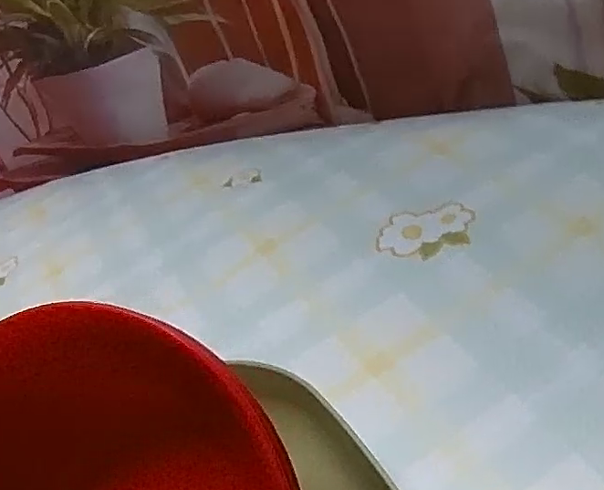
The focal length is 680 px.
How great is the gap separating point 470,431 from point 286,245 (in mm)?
154

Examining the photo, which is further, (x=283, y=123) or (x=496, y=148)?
(x=283, y=123)

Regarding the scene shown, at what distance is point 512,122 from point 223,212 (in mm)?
173

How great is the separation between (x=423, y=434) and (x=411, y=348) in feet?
0.141

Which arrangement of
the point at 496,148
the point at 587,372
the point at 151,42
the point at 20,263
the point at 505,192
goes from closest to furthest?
the point at 587,372 → the point at 505,192 → the point at 496,148 → the point at 20,263 → the point at 151,42

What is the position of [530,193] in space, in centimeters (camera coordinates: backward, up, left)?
(-31.1, 2.7, -10.7)

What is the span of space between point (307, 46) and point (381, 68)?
5.6 cm

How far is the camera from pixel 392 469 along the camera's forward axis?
0.726 feet

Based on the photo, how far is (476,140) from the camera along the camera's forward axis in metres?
0.367

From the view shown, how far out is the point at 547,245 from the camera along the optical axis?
28.0cm

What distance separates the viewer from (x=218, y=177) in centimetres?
43.5

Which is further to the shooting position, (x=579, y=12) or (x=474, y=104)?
(x=474, y=104)

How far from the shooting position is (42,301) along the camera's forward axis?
401 millimetres

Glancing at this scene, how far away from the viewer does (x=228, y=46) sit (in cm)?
50.9

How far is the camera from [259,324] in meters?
0.307

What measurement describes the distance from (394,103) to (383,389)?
303mm

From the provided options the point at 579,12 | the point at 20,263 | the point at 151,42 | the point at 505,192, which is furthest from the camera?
the point at 151,42

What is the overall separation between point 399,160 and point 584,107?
0.113m

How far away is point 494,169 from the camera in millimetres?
338

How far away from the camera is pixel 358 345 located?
275 mm

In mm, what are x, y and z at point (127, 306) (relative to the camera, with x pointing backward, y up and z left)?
(-359, -31, 94)

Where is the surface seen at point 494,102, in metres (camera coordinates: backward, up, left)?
(-0.472, 0.105, -0.137)

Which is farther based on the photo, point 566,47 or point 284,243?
point 566,47
